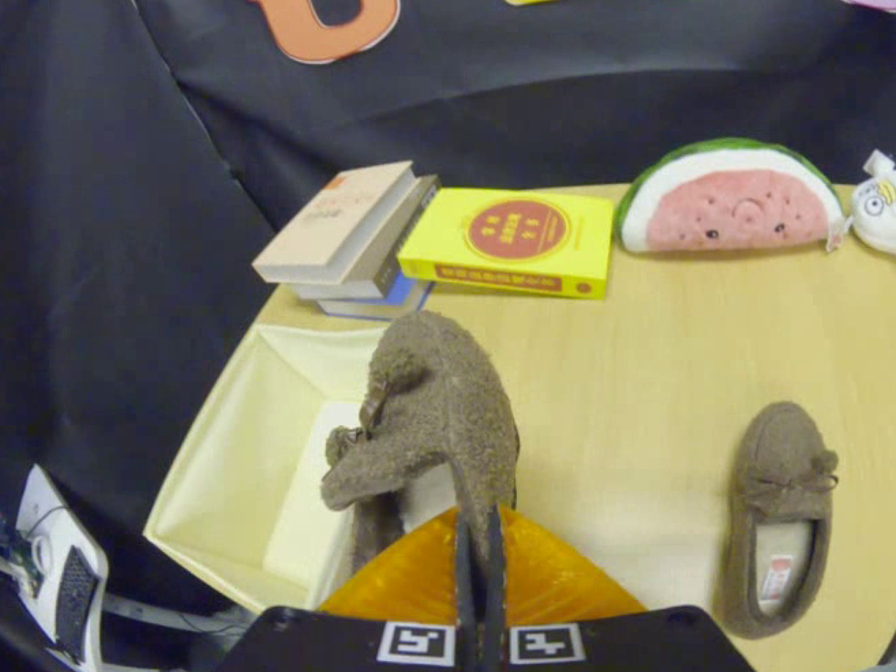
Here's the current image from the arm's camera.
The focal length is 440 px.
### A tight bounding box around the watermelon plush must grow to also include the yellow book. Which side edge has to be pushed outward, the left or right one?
Left.

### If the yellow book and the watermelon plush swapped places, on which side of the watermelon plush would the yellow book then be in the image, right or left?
Right.

